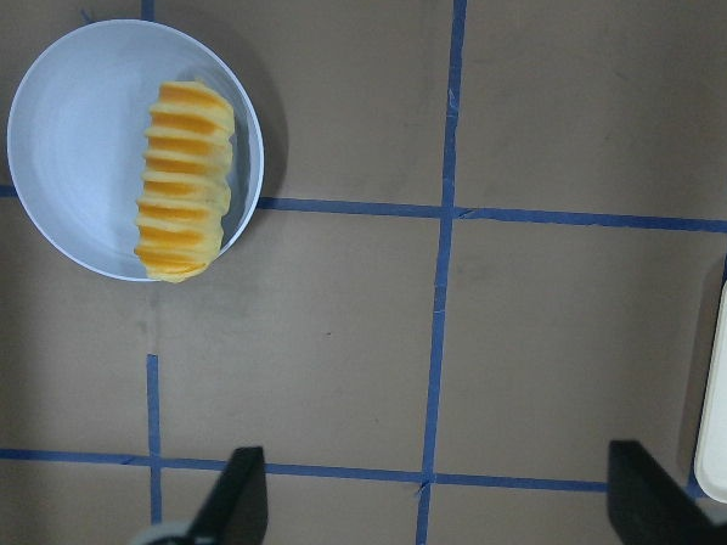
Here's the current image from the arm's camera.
Which direction, up or down in its own view, must the hand go to point right at the bread seen at (185, 201)?
(A) down
(B) up
(B)
how far in front of the tool tip is the bread seen at (185, 201), along the approach
(A) 10.2 in
(B) 15.1 in
(C) 7.0 in
(A)
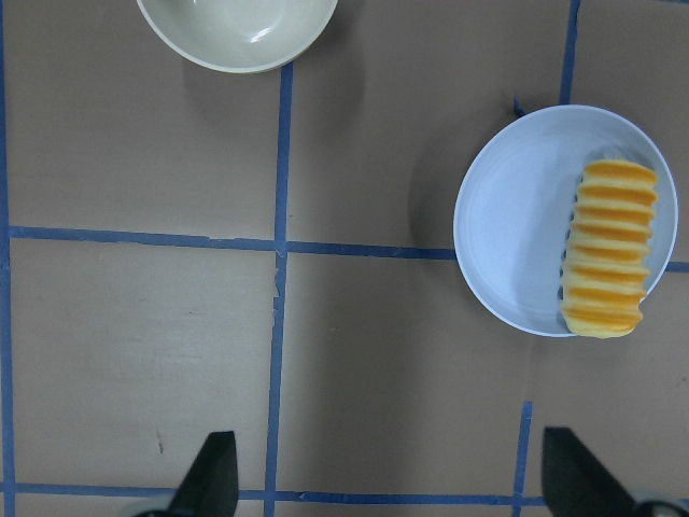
Which direction, up or down in its own view, must the hand go to point right at the plate seen at (515, 198)?
(A) up
(B) down
(A)
how far in front of the tool tip is the bread seen at (604, 271), along the approach
(A) 4.8 in
(B) 2.4 in
(C) 1.2 in
(D) 9.9 in
(D)
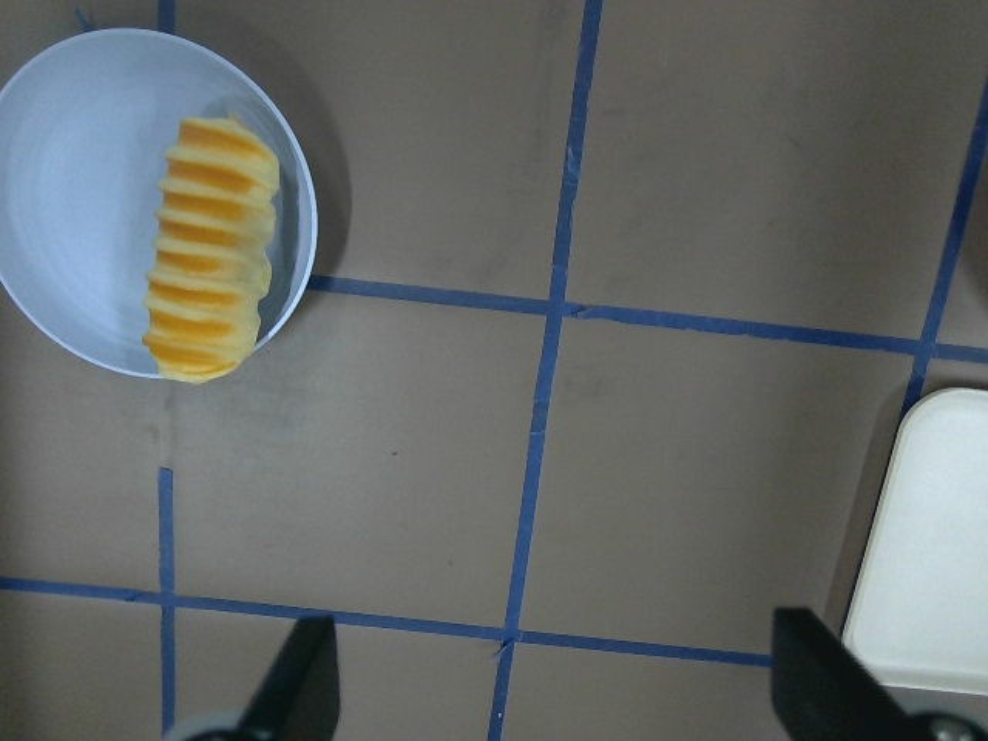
Which direction, up or down in its own view, must the hand go to point right at the bread seen at (210, 274)?
(A) up
(B) down
(A)
how far in front of the tool tip is the plate seen at (94, 108), along the approach
(A) 7.7 in
(B) 10.9 in
(B)
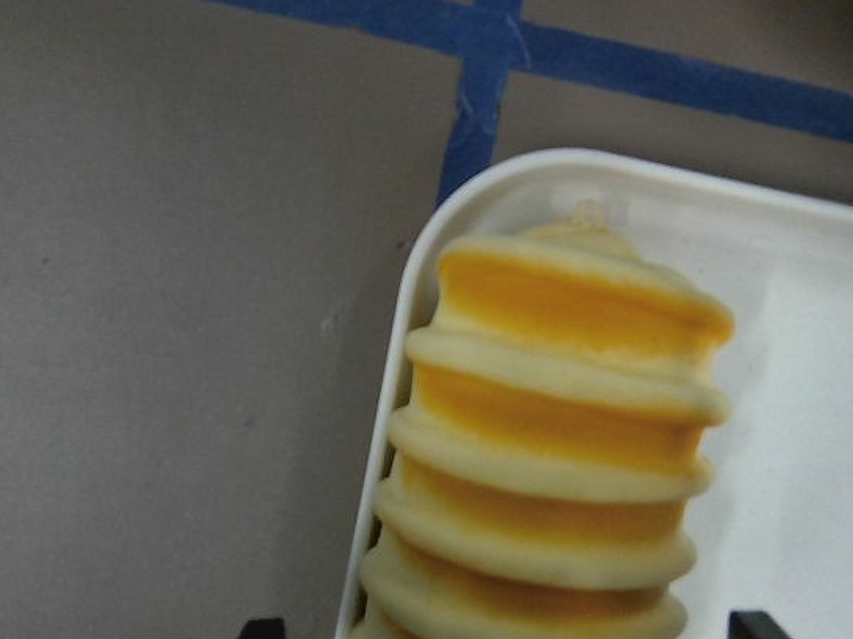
Which direction, up or down in its own view, must the hand go to point right at the plate seen at (817, 525)?
(A) down
(B) up
(B)
how far in front of the tool tip is the plate seen at (817, 525), along the approach
(A) 1.3 in
(B) 0.6 in
(B)
